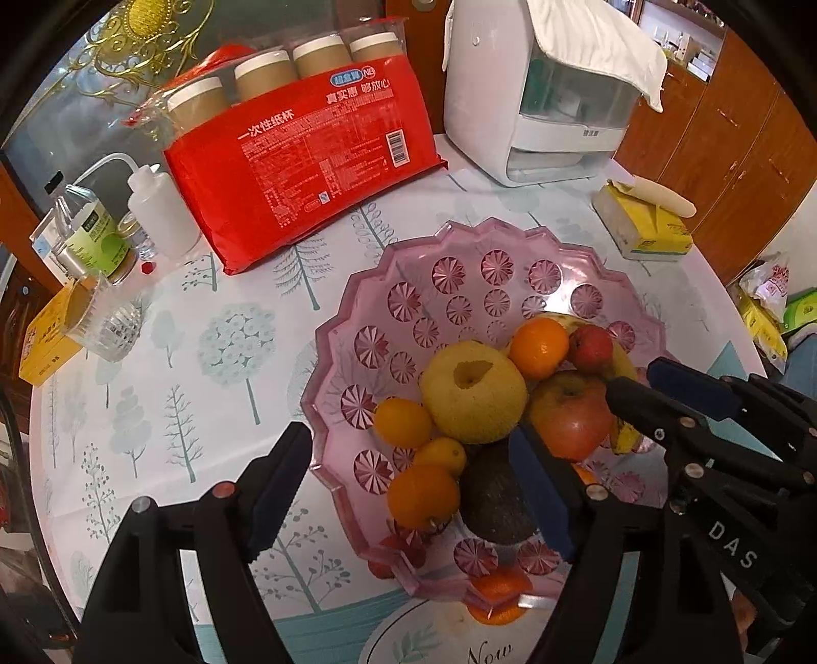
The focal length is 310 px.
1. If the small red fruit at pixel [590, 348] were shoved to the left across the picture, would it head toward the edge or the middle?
the middle
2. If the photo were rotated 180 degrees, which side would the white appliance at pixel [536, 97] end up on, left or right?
left
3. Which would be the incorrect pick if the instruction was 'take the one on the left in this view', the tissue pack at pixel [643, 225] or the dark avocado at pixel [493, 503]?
the tissue pack
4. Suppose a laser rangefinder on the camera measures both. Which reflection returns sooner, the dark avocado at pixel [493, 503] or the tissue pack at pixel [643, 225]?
the dark avocado
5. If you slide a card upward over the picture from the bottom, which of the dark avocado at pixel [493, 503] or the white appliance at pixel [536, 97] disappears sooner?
the dark avocado
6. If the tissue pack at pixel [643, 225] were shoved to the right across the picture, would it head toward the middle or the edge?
the edge
